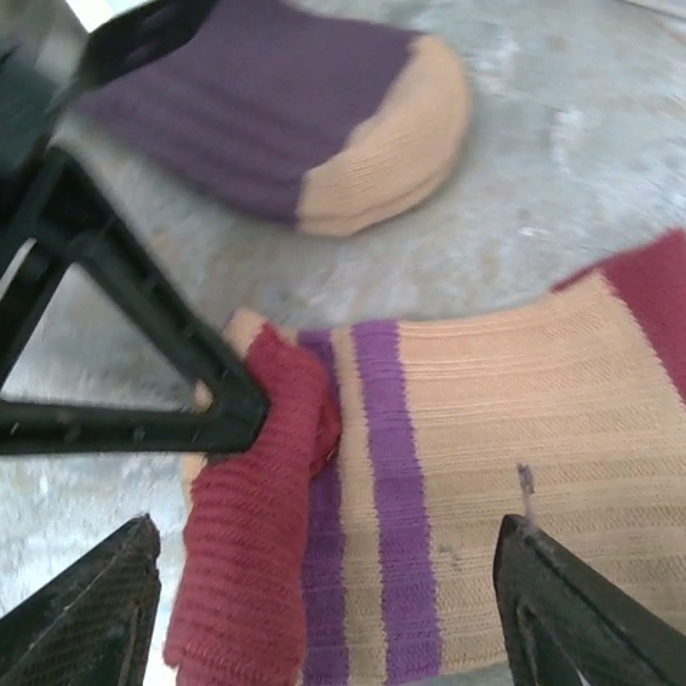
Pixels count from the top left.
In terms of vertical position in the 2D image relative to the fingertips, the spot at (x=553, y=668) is further down.
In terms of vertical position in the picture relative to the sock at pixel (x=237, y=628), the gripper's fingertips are further up.
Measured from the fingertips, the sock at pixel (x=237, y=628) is 0.038 m away.
